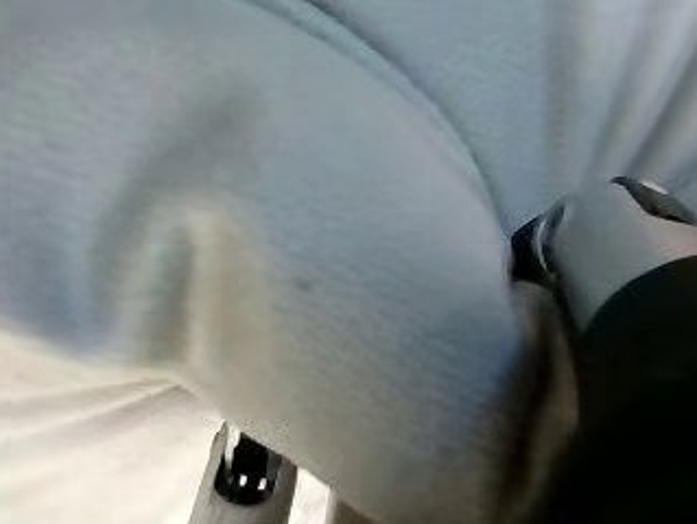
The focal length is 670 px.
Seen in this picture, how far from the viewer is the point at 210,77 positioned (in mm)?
74

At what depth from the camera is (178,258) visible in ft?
0.239

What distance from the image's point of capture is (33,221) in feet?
0.235

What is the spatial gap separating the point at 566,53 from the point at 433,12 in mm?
22

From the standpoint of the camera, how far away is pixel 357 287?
0.070 meters

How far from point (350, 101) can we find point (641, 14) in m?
0.054

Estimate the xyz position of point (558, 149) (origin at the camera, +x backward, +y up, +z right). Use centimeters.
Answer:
(-9.7, 1.7, 3.1)

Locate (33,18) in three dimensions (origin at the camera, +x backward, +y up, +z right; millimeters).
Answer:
(-73, 25, -31)

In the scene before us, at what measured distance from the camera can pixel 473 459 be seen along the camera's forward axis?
0.070m

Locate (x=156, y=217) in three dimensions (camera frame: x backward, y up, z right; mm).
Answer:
(-72, 5, -19)

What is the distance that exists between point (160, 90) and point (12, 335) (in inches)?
1.15

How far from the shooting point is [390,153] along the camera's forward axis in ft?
0.252

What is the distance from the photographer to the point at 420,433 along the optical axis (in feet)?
0.233

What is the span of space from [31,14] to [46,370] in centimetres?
3.7

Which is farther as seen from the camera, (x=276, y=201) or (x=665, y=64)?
(x=665, y=64)

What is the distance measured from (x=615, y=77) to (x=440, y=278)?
0.052m

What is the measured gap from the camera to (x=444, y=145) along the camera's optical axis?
0.086 meters

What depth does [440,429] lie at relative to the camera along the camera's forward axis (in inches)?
2.78

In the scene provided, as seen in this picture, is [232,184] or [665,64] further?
[665,64]

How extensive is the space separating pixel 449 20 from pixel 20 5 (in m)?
0.049
